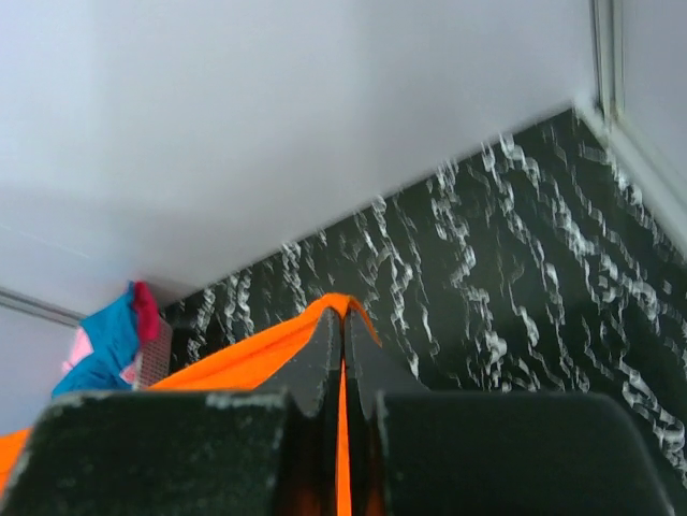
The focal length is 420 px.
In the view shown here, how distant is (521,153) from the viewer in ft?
2.356

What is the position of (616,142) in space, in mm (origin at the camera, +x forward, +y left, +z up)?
(644, -416, 186)

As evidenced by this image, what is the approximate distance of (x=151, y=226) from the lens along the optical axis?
2.619 ft

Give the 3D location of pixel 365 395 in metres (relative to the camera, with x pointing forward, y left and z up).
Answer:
(0.076, -0.003, -0.024)

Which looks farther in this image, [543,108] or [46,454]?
[543,108]

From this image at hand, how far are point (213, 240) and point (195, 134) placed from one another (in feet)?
0.890

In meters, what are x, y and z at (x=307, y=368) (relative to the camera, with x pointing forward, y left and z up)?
(0.092, 0.009, -0.023)

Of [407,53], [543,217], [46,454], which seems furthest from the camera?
[543,217]

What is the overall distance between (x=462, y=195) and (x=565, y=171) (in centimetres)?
16.6

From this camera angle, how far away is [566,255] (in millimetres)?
605

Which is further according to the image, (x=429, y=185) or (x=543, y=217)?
(x=429, y=185)

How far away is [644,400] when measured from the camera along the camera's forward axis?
1.601 feet

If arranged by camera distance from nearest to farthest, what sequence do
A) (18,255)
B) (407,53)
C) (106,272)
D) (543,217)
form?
1. (407,53)
2. (543,217)
3. (18,255)
4. (106,272)

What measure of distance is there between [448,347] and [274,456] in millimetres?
634

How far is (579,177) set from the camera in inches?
25.43

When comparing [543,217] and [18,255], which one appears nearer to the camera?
[543,217]

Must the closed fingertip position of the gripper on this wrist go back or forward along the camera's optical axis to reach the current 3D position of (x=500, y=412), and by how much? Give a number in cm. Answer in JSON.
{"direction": "back", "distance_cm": 11.6}

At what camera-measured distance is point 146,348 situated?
0.863 m

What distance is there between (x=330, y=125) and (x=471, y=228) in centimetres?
28.9

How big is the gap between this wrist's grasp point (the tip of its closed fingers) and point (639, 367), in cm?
51.4

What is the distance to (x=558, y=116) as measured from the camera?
27.99 inches

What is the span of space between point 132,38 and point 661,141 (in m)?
0.717

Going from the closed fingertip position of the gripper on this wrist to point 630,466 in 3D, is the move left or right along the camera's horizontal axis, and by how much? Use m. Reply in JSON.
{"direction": "right", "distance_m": 0.022}

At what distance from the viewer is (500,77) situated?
0.648 meters

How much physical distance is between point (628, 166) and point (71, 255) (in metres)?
0.999

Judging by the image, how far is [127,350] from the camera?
0.823m

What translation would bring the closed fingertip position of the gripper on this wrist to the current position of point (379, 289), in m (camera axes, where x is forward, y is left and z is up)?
(0.597, -0.058, -0.028)
